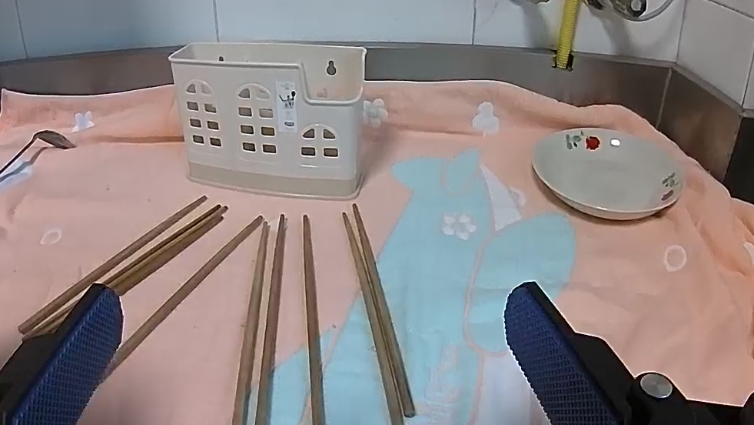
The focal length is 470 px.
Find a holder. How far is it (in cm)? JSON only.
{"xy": [269, 117], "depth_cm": 45.7}
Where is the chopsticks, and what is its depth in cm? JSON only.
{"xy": [310, 322], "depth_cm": 33.6}
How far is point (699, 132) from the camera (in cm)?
46.5
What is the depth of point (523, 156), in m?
0.533
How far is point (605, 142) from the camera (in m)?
0.510
